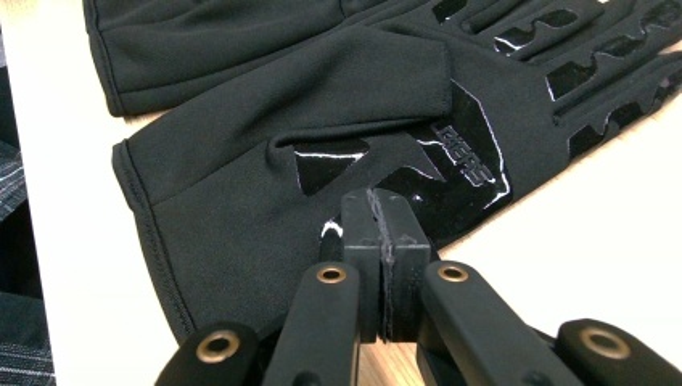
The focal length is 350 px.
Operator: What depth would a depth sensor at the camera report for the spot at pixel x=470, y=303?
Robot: 6.0 cm
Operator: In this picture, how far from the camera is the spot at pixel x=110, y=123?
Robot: 16.2 cm
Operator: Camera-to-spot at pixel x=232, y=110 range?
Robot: 14.7 cm
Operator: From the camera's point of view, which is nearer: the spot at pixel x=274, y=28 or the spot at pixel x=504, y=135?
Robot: The spot at pixel x=504, y=135
